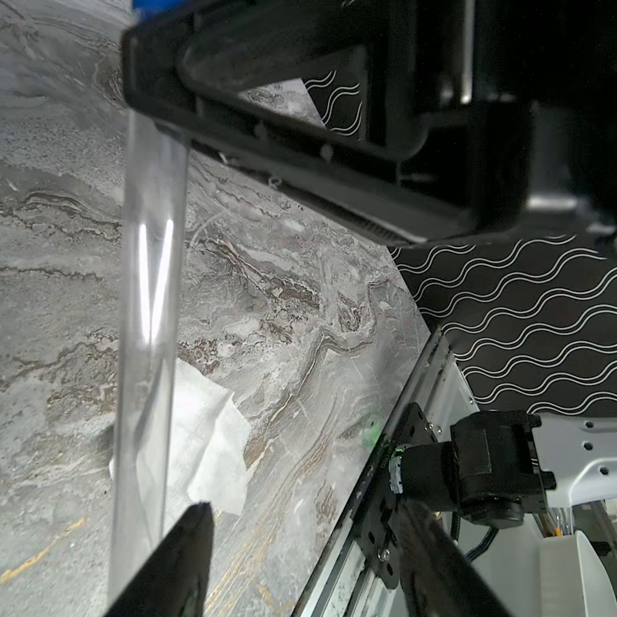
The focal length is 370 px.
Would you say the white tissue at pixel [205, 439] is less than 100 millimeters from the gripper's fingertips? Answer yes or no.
No

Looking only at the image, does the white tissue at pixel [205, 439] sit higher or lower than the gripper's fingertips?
Higher

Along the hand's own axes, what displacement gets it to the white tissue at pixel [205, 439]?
Left 75 millimeters, down 106 millimeters, forward 140 millimeters

